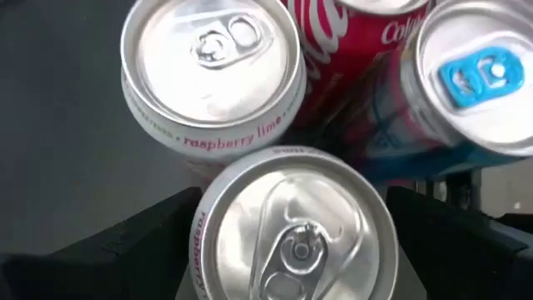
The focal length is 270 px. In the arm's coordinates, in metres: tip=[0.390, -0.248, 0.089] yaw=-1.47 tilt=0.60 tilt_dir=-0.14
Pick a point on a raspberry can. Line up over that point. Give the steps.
Raspberry can: at (293, 225)
Where the gripper would land: (293, 200)
Gap right in the picture ≈ -0.009 m
Gap up in the picture ≈ -0.009 m
Picture right, in the arm's axes = (cos(yaw), sin(yaw)) = (cos(-1.47), sin(-1.47)) = (0.101, -0.995)
Picture up, in the arm's axes = (-sin(yaw), cos(yaw)) = (0.995, 0.101)
Move = gap right × picture right + gap up × picture up = -0.009 × (0.101, -0.995) + (-0.009) × (0.995, 0.101) = (-0.010, 0.008) m
Goal = tip + move = (0.390, -0.248) + (-0.010, 0.008) = (0.380, -0.240) m
Length of the move = √((-0.010)² + 0.008²) = 0.013 m
Lined up already (within 0.02 m)? 0.013 < 0.02, so yes
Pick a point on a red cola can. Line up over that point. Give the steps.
Red cola can: at (334, 50)
Where the gripper would land: (293, 200)
Gap right in the picture ≈ 0.014 m
Gap up in the picture ≈ 0.059 m
Picture right, in the arm's axes = (cos(yaw), sin(yaw)) = (cos(-1.47), sin(-1.47)) = (0.101, -0.995)
Picture up, in the arm's axes = (-sin(yaw), cos(yaw)) = (0.995, 0.101)
Move = gap right × picture right + gap up × picture up = 0.014 × (0.101, -0.995) + 0.059 × (0.995, 0.101) = (0.060, -0.008) m
Goal = tip + move = (0.390, -0.248) + (0.060, -0.008) = (0.450, -0.256) m
Length of the move = √(0.060² + (-0.008)²) = 0.061 m
Lined up already (within 0.02 m)? 0.061 ≥ 0.02, so no
